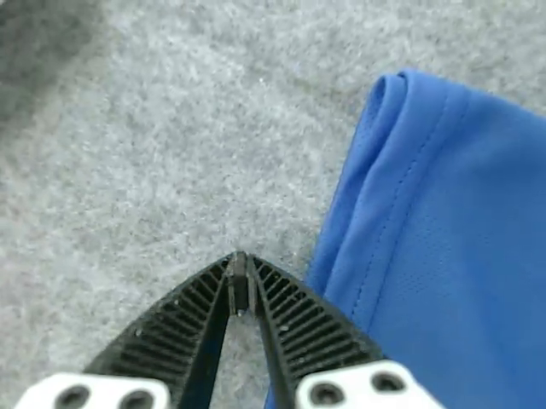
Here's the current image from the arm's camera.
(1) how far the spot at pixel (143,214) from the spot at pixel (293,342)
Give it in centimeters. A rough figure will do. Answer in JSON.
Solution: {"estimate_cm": 7}
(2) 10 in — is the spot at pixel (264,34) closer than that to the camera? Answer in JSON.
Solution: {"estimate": true}
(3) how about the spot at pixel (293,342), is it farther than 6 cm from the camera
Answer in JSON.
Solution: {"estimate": true}
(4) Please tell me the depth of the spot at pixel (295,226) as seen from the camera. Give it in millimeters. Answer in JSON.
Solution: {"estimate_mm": 125}
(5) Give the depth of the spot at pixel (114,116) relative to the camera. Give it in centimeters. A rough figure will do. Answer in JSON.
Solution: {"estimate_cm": 12}
